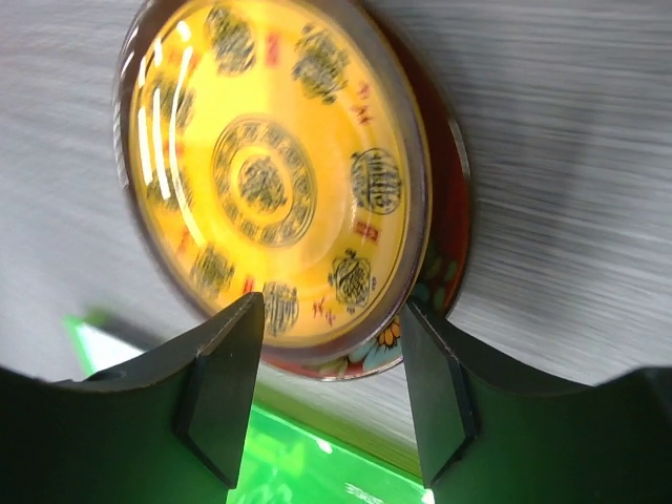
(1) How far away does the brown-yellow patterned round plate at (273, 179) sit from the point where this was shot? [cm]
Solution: Maybe 16.0 centimetres.
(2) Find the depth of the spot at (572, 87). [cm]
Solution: About 11.6 centimetres.
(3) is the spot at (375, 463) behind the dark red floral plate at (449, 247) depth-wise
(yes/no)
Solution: yes
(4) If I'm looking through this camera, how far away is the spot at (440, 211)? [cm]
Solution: Estimated at 13.4 centimetres.
